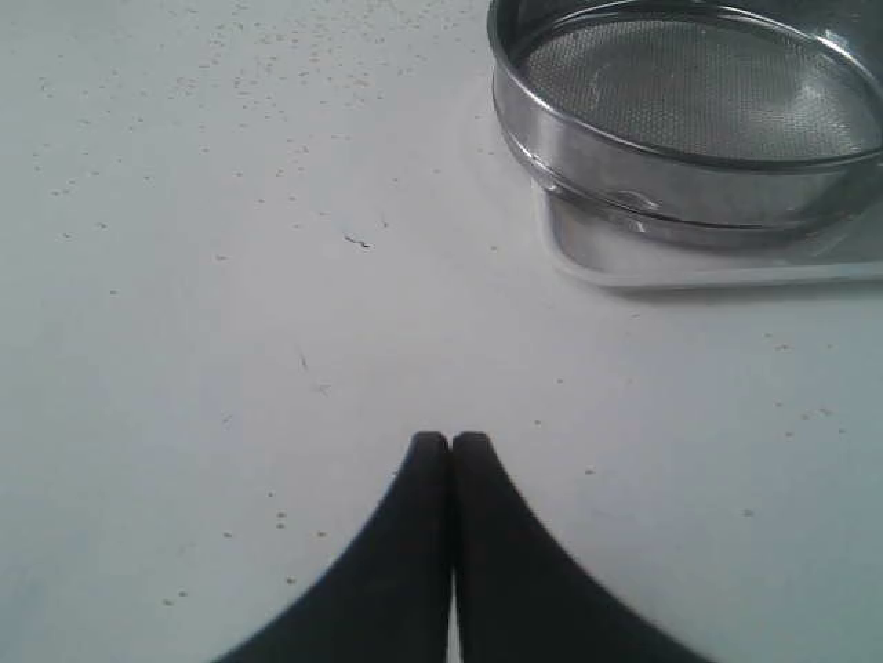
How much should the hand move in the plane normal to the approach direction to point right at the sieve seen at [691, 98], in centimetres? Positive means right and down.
[12.8, -4.6]
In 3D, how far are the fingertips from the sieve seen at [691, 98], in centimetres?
29.9
